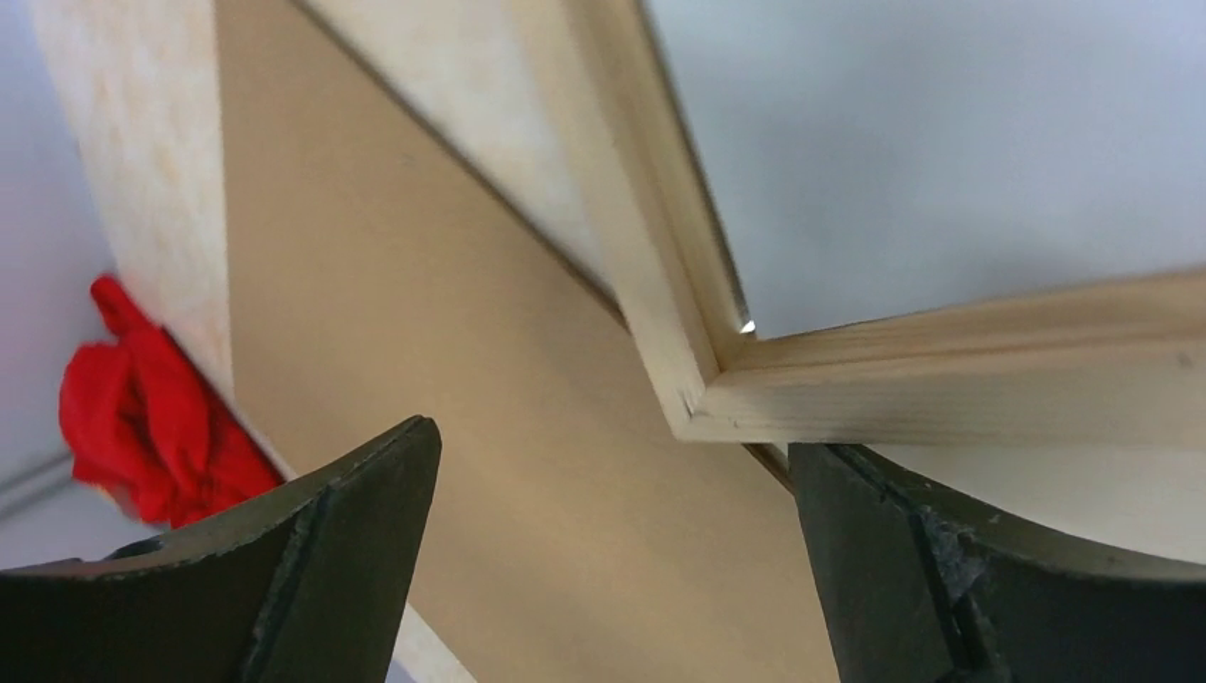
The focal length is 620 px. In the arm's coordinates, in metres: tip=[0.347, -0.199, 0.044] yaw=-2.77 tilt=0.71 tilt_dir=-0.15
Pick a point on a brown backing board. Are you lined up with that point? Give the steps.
Brown backing board: at (613, 561)
Going straight down, the gripper lands at: (655, 386)
Offset right in the picture ≈ -0.020 m
Offset up in the picture ≈ -0.090 m
Picture right, in the arm's axes = (cos(yaw), sin(yaw)) = (cos(-2.77), sin(-2.77)) = (-0.932, -0.363)
Picture up, in the arm's axes = (-sin(yaw), cos(yaw)) = (0.363, -0.932)
Move = offset right × picture right + offset up × picture up = -0.020 × (-0.932, -0.363) + (-0.090) × (0.363, -0.932) = (-0.014, 0.091) m
Target = tip + move = (0.347, -0.199) + (-0.014, 0.091) = (0.333, -0.108) m
Length of the move = √((-0.014)² + 0.091²) = 0.092 m
Lined up (within 0.02 m)? 0.092 ≥ 0.02, so no
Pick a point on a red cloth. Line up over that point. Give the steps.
Red cloth: at (165, 451)
Going straight down, the gripper lands at: (655, 386)
Offset right in the picture ≈ -0.368 m
Offset up in the picture ≈ -0.186 m
Picture right, in the arm's axes = (cos(yaw), sin(yaw)) = (cos(-2.77), sin(-2.77)) = (-0.932, -0.363)
Picture up, in the arm's axes = (-sin(yaw), cos(yaw)) = (0.363, -0.932)
Move = offset right × picture right + offset up × picture up = -0.368 × (-0.932, -0.363) + (-0.186) × (0.363, -0.932) = (0.275, 0.307) m
Target = tip + move = (0.347, -0.199) + (0.275, 0.307) = (0.622, 0.108) m
Length of the move = √(0.275² + 0.307²) = 0.412 m
Lined up before the move (within 0.02 m)? 0.412 ≥ 0.02, so no
